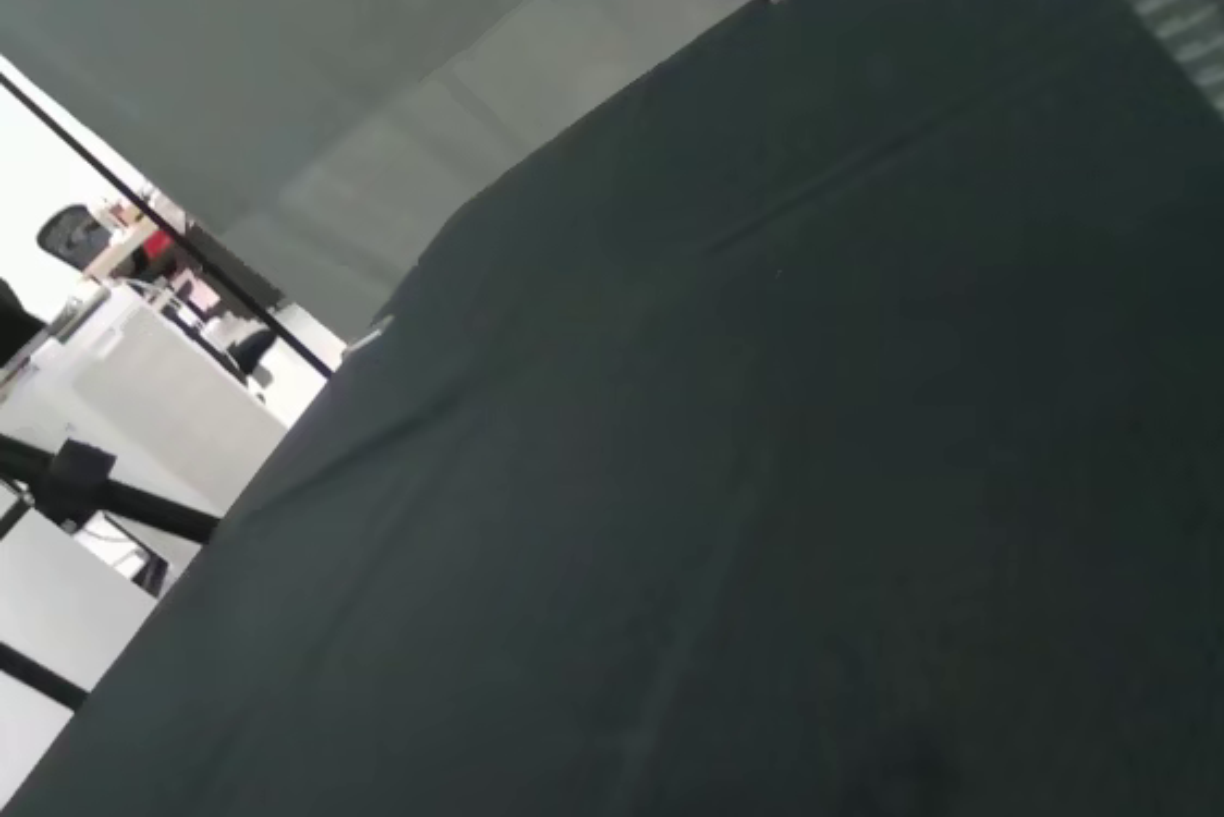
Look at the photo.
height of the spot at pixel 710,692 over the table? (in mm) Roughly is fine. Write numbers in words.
Zero millimetres.

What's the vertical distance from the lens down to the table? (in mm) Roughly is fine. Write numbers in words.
One hundred sixty-seven millimetres.

